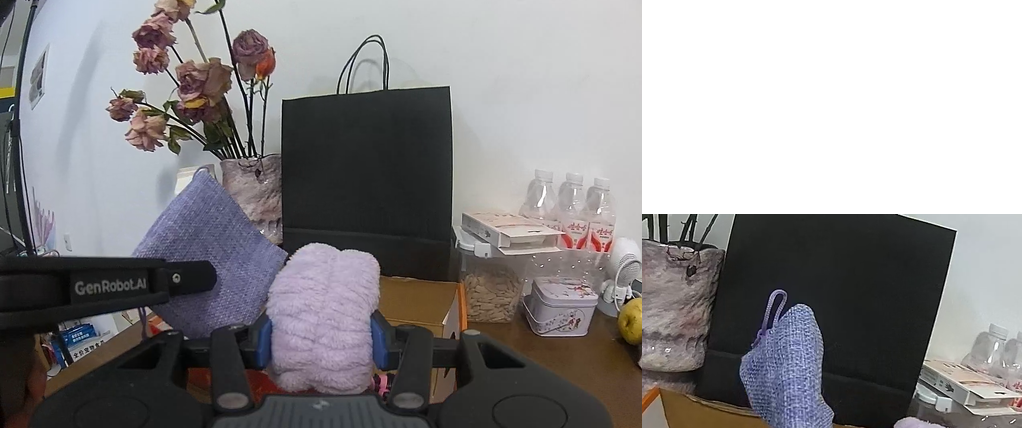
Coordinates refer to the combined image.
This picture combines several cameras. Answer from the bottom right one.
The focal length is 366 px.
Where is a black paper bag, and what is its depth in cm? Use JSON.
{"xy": [834, 327], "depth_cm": 41.5}
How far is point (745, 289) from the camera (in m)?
0.404
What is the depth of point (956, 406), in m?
0.432
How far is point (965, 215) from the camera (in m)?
0.483
